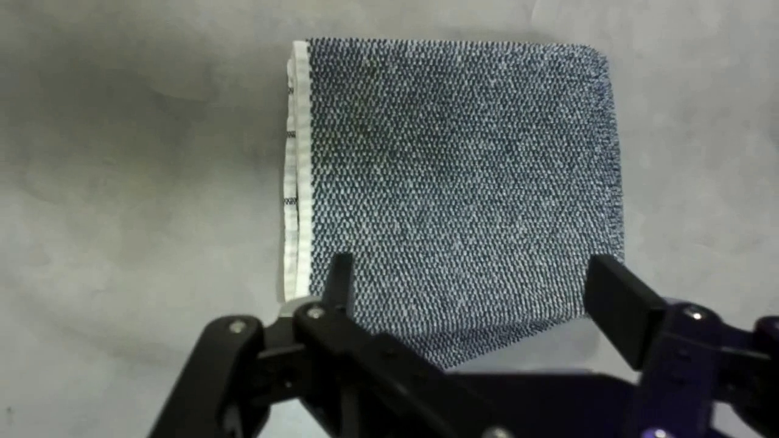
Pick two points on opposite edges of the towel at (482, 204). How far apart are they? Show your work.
True span ≈ 22.5 cm
Edge pixels: (283, 200), (621, 208)
Apparent span = √((621 - 283)² + (208 - 200)²) = 338 px
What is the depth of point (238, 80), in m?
0.255
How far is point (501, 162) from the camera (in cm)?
27.5
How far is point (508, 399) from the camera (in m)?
0.088
